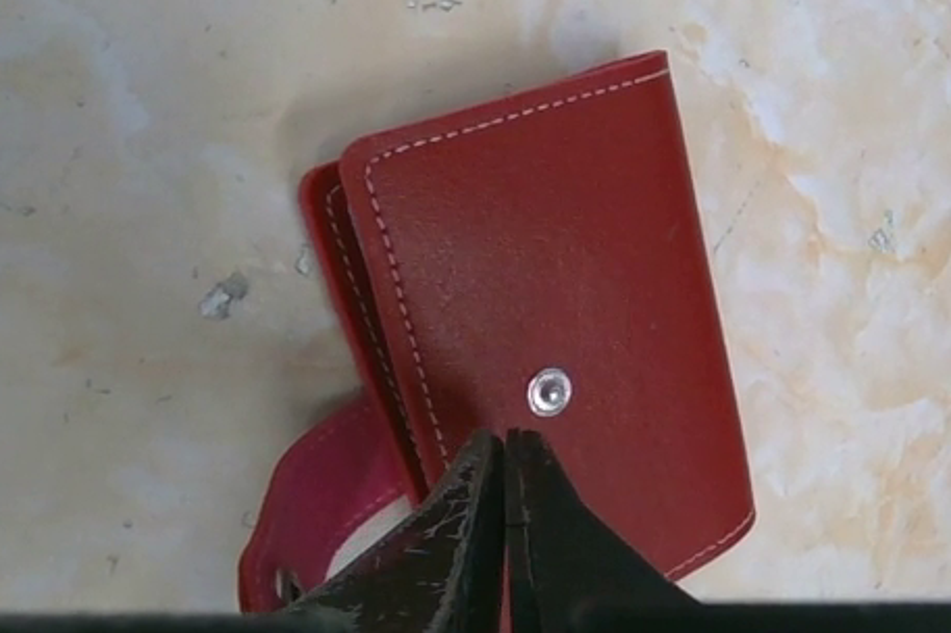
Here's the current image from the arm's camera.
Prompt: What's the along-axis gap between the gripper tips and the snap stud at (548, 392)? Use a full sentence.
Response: The along-axis distance from the fingertips to the snap stud at (548, 392) works out to 0.013 meters.

